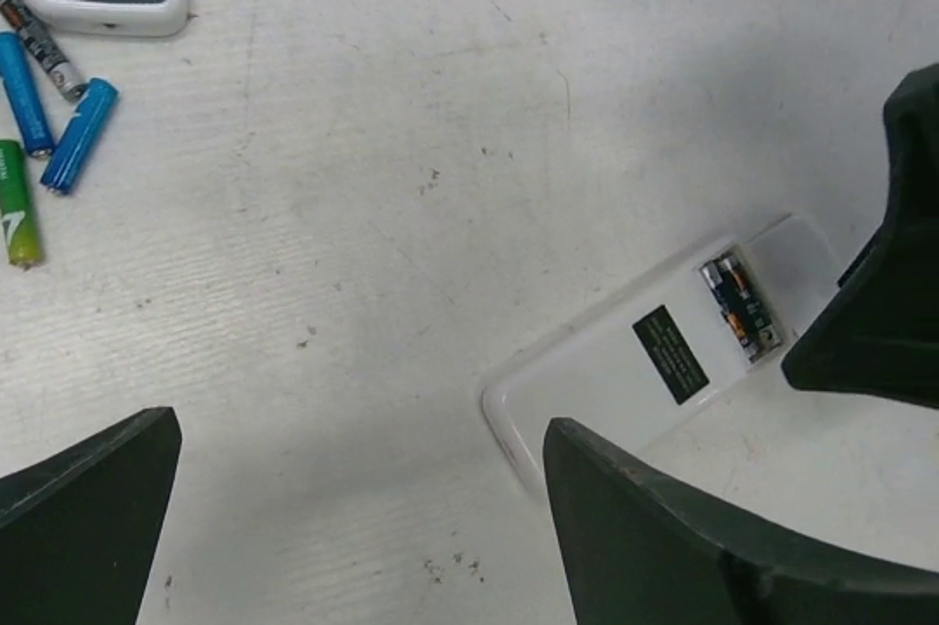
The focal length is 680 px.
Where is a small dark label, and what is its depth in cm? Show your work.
Pixel: (671, 355)
Edges: (647, 315), (694, 394)
Apparent size = √((694 - 647)² + (394 - 315)²) = 92 px
Actual size ≈ 3.6 cm
Distance = focal length · actual size / apparent size = 680 · 3.6 / 92 = 26.6 cm
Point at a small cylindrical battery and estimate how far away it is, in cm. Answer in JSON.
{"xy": [9, 4], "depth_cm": 23.5}
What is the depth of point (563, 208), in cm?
27.9
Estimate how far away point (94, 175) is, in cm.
24.5
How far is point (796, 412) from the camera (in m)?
0.294
